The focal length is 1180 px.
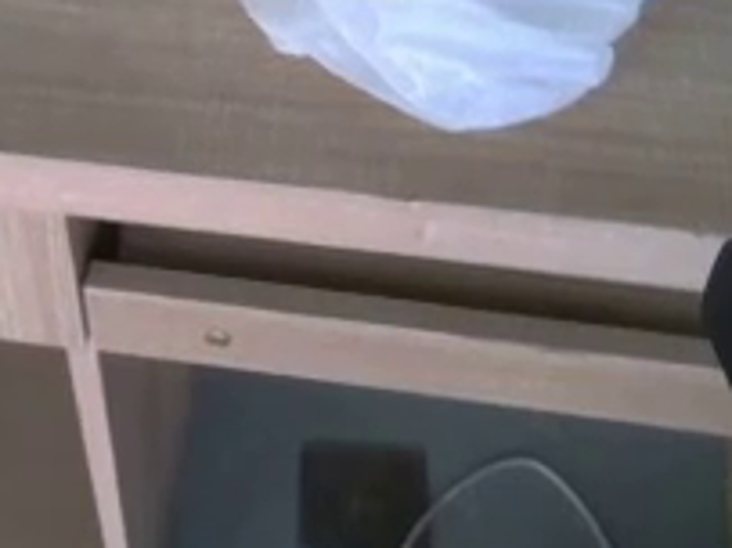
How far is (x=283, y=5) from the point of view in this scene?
0.386 meters

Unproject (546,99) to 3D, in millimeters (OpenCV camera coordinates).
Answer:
(49, -50, 361)

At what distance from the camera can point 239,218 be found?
1.261ft

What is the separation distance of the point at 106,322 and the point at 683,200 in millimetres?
223

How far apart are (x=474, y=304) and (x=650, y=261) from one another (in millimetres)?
106

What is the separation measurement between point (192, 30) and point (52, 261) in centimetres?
10.4

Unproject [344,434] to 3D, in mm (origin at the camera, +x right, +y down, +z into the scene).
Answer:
(-24, 149, 1094)

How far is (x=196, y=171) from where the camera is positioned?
37.2 centimetres

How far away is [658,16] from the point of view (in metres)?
0.441

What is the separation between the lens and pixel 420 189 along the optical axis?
37.9 centimetres

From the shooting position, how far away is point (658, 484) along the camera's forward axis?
1111 mm

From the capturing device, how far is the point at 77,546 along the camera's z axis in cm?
88.7

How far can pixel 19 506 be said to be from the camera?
0.896m

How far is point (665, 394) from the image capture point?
19.98 inches

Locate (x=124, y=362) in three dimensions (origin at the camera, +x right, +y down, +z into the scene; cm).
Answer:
(-12.4, 4.6, 59.2)

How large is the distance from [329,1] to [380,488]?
759mm
